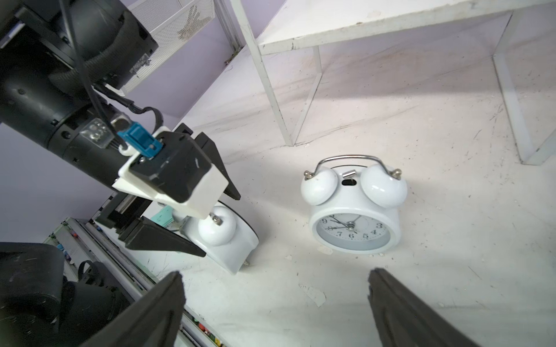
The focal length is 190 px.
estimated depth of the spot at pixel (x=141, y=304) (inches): 2.9
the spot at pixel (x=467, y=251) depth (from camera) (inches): 7.4
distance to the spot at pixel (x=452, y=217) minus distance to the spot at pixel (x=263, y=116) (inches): -8.7
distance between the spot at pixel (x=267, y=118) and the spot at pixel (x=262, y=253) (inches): 10.3
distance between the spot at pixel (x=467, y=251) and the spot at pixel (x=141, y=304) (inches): 10.4
